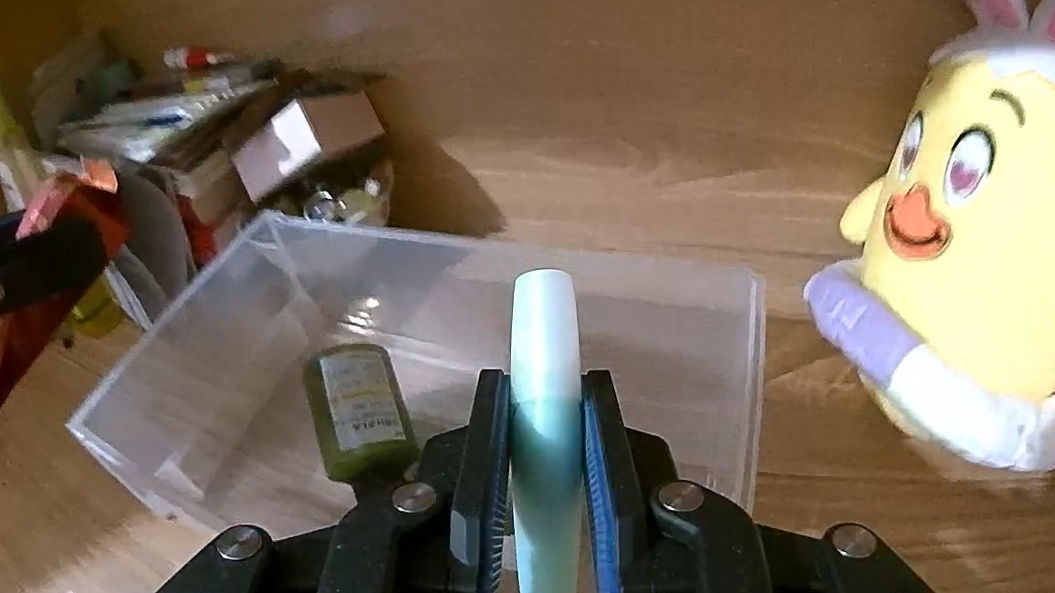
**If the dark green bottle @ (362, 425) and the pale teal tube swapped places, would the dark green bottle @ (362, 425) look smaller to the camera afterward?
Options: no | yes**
no

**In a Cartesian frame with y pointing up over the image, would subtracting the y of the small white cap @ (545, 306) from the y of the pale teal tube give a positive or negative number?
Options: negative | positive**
negative

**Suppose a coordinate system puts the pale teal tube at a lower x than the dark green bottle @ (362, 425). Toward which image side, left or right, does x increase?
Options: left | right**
left

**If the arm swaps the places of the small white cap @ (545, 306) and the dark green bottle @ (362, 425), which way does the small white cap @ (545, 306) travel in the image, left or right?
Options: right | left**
left

